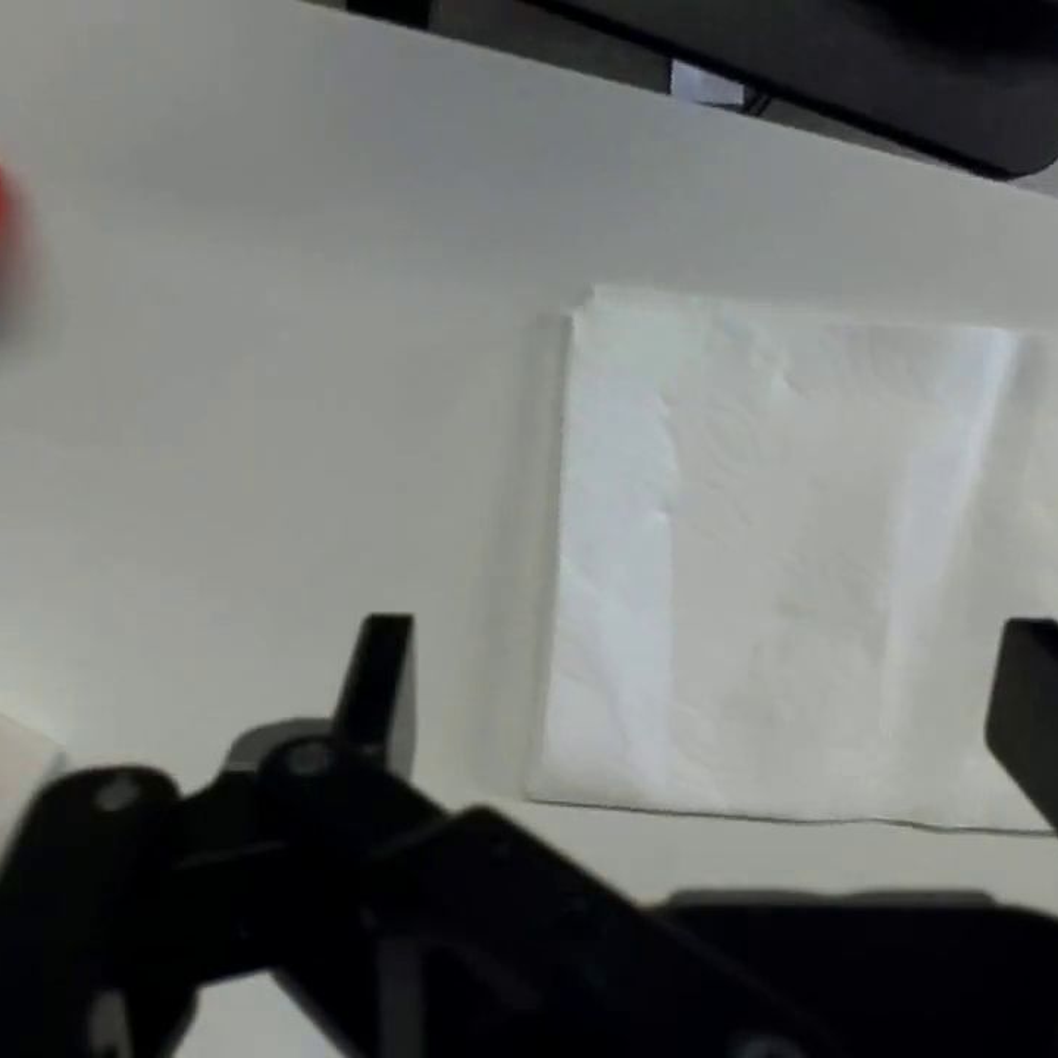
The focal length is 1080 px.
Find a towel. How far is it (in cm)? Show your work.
Location: (813, 588)
Endpoints: (897, 822), (950, 327)
Apparent size = √((950 − 897)² + (822 − 327)²) = 498 px
True size ≈ 18.2 cm
Distance from the camera = focal length × true size / apparent size = 1080 × 18.2 / 498 = 39.5 cm
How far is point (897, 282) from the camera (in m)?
0.370
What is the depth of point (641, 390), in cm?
36.7
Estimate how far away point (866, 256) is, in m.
0.368
